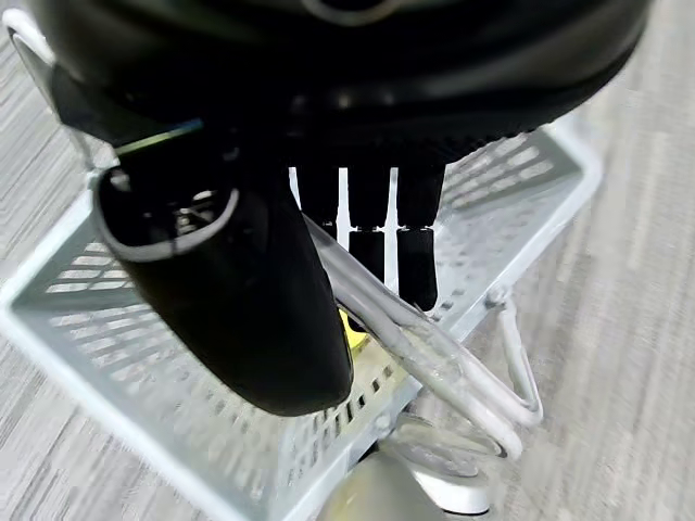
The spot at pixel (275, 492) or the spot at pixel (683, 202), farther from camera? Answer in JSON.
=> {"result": "spot at pixel (683, 202)"}
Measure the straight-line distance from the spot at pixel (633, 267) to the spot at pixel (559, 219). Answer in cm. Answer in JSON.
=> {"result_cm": 54.9}
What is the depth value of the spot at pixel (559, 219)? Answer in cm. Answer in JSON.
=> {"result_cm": 24.3}
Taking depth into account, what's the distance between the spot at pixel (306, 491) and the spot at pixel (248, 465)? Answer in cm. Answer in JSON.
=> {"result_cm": 6.3}
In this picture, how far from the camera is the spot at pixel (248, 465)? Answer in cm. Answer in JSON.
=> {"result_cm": 25.8}
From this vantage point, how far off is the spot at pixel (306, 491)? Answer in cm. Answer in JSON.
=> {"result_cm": 22.1}
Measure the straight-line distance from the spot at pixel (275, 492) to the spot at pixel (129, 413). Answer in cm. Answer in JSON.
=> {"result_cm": 11.8}
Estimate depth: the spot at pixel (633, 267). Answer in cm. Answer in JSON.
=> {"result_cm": 62.8}
